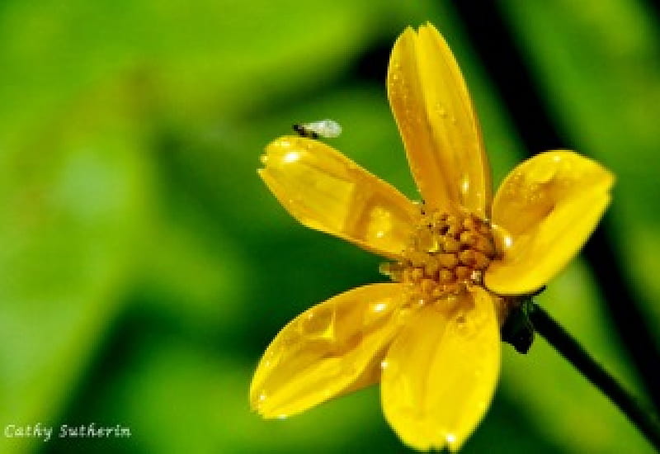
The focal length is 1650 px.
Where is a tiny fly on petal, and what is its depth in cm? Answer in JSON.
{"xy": [318, 129], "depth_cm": 11.1}
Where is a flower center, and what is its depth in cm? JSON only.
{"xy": [444, 255], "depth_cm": 9.8}
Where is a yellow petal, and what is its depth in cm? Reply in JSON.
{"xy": [438, 123], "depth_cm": 9.8}
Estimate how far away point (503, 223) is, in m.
0.096
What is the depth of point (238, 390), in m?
0.125
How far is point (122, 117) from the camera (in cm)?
13.7
